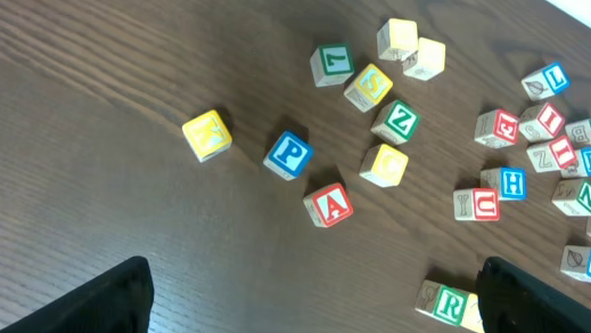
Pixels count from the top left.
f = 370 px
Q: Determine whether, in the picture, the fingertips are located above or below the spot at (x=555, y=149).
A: Below
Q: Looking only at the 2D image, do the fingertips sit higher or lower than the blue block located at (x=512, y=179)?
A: Lower
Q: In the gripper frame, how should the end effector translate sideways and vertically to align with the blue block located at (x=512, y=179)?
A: 20.3 cm right, 12.1 cm down
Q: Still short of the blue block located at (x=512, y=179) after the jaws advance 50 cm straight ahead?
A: No
